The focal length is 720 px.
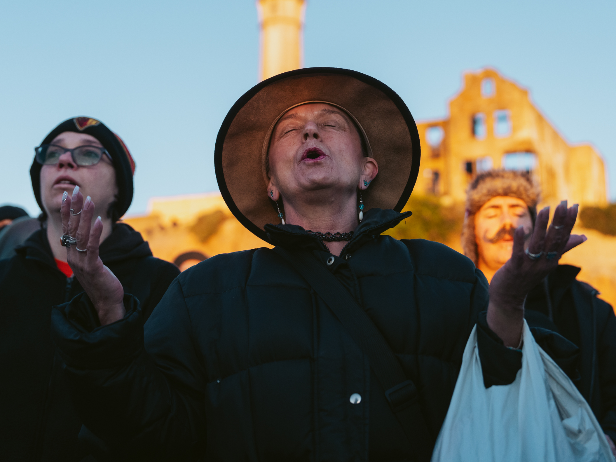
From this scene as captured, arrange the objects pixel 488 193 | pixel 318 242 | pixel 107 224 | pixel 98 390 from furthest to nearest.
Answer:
pixel 488 193 → pixel 107 224 → pixel 318 242 → pixel 98 390

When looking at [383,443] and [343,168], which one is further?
[343,168]

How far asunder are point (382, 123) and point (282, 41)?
2168 inches

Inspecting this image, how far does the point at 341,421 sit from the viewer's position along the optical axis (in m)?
2.21

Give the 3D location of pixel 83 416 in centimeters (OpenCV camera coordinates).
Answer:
(-67, 55, 216)

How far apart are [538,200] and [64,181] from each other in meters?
2.77

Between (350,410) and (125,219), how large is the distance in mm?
51204

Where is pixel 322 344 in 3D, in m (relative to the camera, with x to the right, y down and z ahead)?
(0.05, 0.36, 2.31)

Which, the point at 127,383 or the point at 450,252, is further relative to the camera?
the point at 450,252

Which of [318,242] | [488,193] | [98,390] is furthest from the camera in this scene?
[488,193]

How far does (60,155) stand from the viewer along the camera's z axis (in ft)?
11.4

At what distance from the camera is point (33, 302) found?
3139 mm

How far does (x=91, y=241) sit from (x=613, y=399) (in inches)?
95.8

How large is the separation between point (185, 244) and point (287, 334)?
144 ft

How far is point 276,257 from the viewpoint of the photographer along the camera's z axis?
8.58 feet

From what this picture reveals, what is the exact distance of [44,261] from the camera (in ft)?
10.5

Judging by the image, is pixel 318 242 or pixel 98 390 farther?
pixel 318 242

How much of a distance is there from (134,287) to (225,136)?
79 centimetres

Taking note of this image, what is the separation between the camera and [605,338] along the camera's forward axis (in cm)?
345

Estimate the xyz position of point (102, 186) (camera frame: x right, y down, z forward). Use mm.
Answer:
(-997, -218, 3503)

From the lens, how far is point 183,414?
2.31 metres

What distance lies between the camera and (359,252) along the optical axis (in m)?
2.58

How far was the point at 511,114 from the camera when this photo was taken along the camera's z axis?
40174 mm
